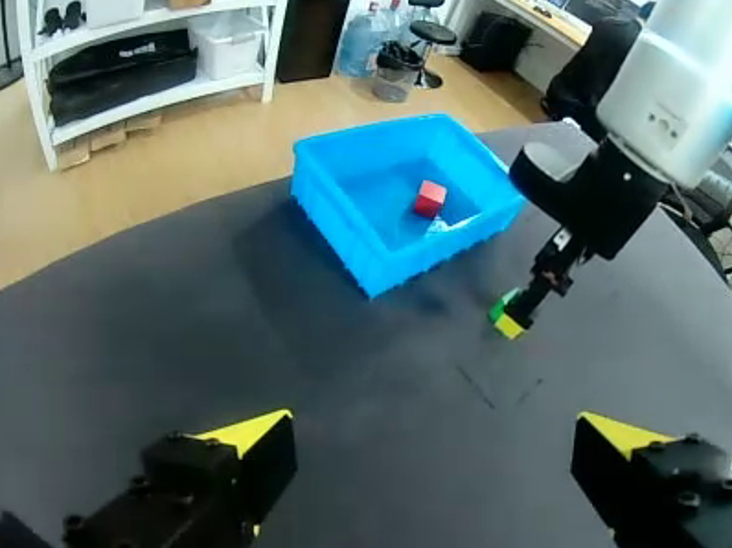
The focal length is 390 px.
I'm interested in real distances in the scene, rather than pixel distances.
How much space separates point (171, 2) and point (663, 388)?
1.757 metres

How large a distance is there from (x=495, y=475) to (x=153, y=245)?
1.265ft

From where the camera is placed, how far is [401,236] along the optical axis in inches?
16.50

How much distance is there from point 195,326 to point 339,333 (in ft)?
0.423

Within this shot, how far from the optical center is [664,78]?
0.160m

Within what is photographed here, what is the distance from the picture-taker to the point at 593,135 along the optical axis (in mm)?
1565

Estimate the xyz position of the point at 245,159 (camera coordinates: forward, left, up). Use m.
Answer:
(1.490, 0.505, 0.463)

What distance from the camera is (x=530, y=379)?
1.142 feet

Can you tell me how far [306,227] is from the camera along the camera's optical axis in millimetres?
404

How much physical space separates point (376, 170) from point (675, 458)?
1.486ft

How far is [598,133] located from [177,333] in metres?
1.916

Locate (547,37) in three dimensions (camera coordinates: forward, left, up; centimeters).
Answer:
(237.3, -132.9, 187.8)

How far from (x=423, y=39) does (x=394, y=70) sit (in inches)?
13.98

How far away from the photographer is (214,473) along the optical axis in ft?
0.218

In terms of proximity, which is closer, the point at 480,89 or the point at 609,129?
the point at 609,129

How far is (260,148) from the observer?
1541 millimetres

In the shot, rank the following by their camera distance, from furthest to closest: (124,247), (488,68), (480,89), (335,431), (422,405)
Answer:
(488,68) > (480,89) > (124,247) > (422,405) > (335,431)

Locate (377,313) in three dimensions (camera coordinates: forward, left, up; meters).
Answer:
(0.360, -0.011, -0.037)

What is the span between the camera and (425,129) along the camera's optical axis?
18.41 inches

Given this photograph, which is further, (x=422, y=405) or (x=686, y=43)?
(x=422, y=405)

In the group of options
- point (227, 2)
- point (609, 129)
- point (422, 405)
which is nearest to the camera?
point (609, 129)

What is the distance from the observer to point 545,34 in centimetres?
236.4

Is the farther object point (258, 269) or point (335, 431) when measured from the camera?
point (258, 269)
